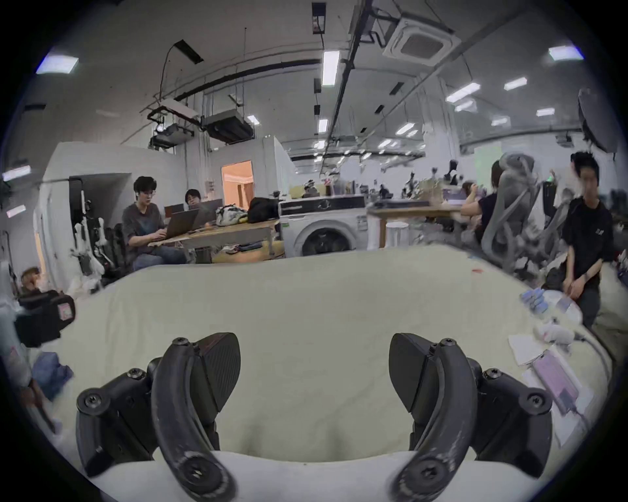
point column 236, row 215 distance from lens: 4.0 feet
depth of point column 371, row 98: 19.2 feet
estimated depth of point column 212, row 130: 13.0 feet
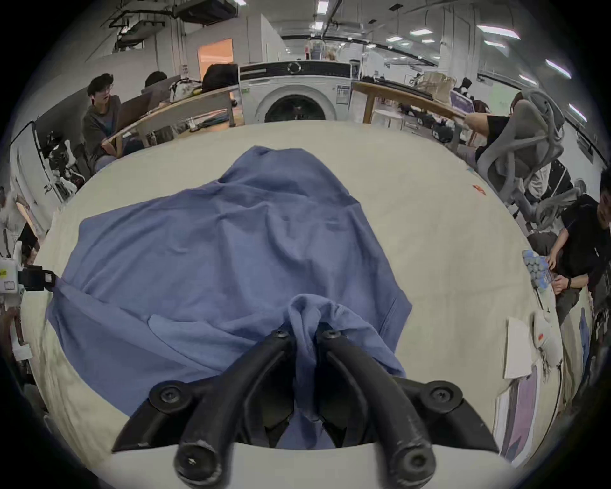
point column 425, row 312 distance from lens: 0.5 feet
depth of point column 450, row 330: 0.4 feet
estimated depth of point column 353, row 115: 2.7 feet
